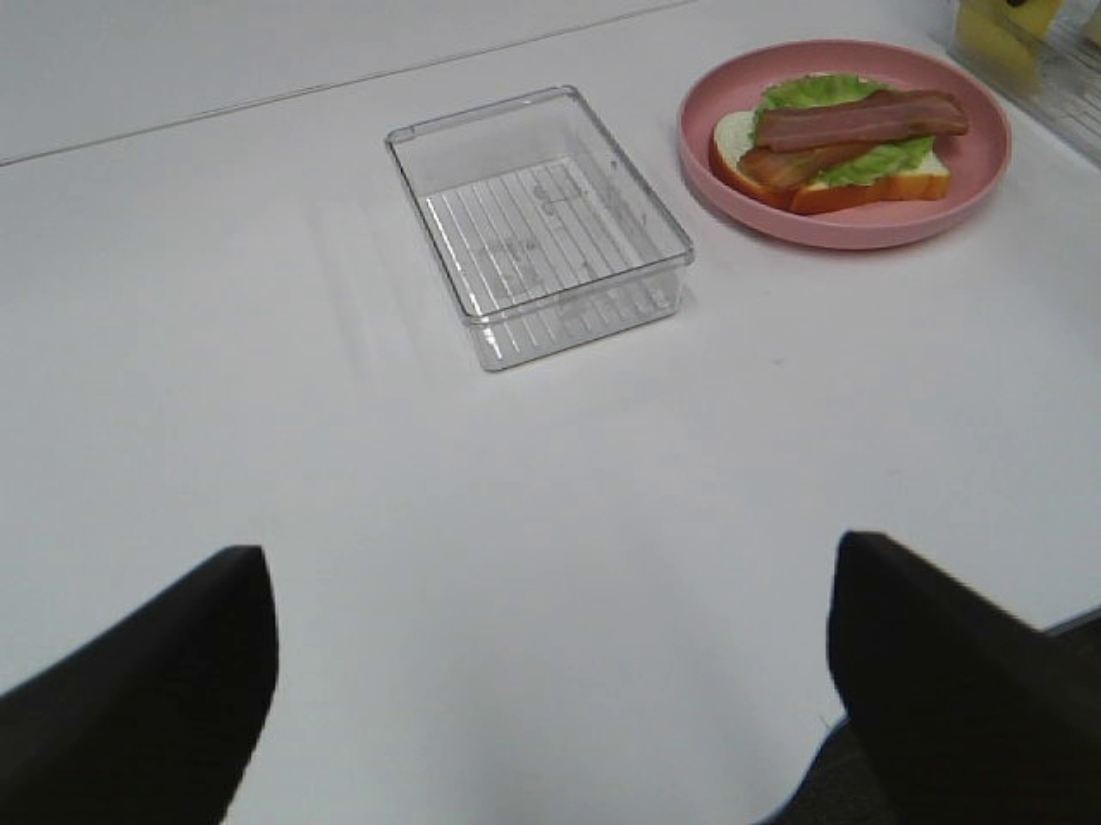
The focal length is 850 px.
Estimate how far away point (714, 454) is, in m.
0.432
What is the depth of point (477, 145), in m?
0.577
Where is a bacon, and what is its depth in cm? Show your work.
Position in the image: (888, 116)
Edge pixels: (758, 127), (960, 108)
Size in pixels = √((960 − 758)² + (127 − 108)²) = 203 px
Real size ≈ 13.0 cm
Depth = focal length × real size ÷ size in pixels = 850 × 13.0 ÷ 203 = 54.4 cm
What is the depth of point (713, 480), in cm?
42.2
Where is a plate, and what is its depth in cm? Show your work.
Position in the image: (976, 155)
Edge pixels: (680, 144), (1010, 144)
Size in pixels = 1010 − 680 = 330 px
Real size ≈ 20.4 cm
Depth = focal length × real size ÷ size in pixels = 850 × 20.4 ÷ 330 = 52.5 cm
